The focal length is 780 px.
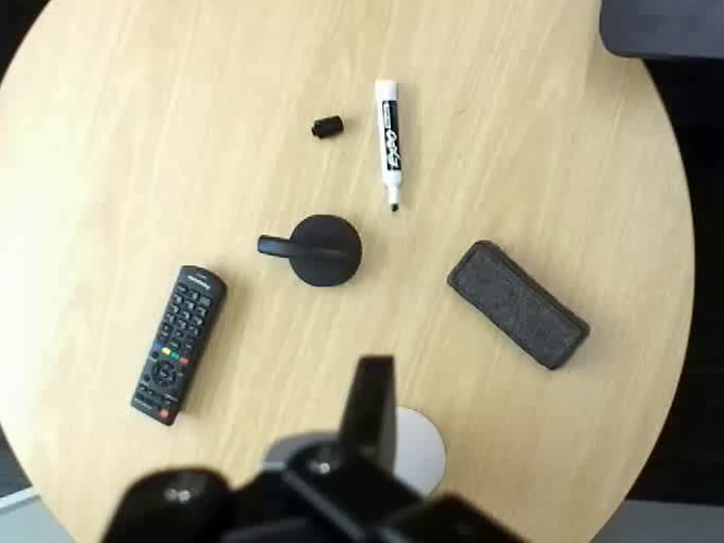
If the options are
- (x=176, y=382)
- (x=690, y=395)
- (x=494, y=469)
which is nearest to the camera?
(x=494, y=469)

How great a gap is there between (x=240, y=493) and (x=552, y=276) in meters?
0.588

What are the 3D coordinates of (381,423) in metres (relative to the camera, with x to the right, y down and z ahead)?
(0.003, 0.025, 0.129)

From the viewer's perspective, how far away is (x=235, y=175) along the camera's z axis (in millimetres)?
785

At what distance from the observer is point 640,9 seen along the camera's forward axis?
0.564m

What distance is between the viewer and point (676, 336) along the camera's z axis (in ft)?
2.088

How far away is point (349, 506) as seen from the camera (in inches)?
4.12

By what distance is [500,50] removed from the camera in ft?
2.255

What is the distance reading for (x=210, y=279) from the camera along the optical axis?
770mm

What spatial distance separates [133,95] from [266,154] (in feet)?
0.517

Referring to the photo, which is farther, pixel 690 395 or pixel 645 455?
pixel 690 395

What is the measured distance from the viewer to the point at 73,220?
852 mm

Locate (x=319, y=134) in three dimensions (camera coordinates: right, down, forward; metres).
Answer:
(-0.037, -0.126, 0.738)

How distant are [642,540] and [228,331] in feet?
2.452

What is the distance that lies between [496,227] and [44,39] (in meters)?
0.513

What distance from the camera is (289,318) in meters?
0.769

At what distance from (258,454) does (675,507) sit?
81.7cm

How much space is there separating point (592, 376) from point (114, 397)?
49.0 cm

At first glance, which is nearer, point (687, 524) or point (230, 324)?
point (230, 324)

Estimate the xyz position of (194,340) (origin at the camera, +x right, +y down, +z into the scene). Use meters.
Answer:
(-0.159, 0.067, 0.775)

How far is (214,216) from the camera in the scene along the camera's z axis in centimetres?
79.4

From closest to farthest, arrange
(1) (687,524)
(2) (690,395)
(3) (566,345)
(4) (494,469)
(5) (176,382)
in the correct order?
1. (3) (566,345)
2. (4) (494,469)
3. (5) (176,382)
4. (1) (687,524)
5. (2) (690,395)

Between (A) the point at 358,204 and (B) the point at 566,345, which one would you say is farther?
(A) the point at 358,204
